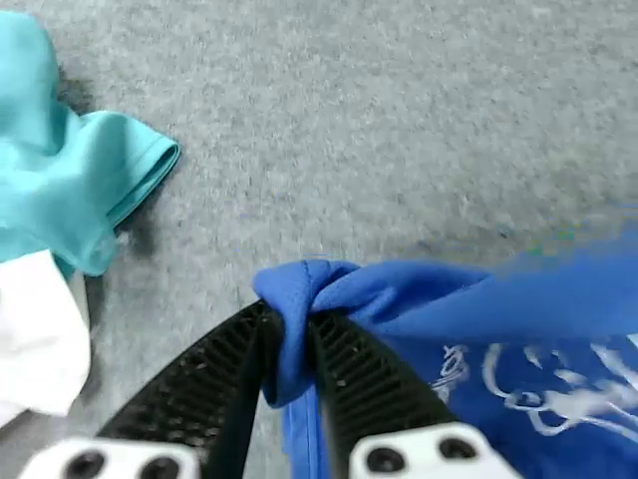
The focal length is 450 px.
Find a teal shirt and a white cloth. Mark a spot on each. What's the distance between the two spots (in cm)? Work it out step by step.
Teal shirt: pixel (70, 170), depth ≈ 24.0 cm
White cloth: pixel (35, 340), depth ≈ 25.1 cm
Difference in the image plane ≈ 9.6 cm
Depth difference = 25.1 − 24.0 = 1.1 cm
Straight-line distance = √(difference in the image plane² + depth difference²) = √(9.6² + 1.1²) = 9.7 cm
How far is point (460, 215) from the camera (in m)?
0.288
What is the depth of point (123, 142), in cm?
28.0
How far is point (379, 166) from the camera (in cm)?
29.8
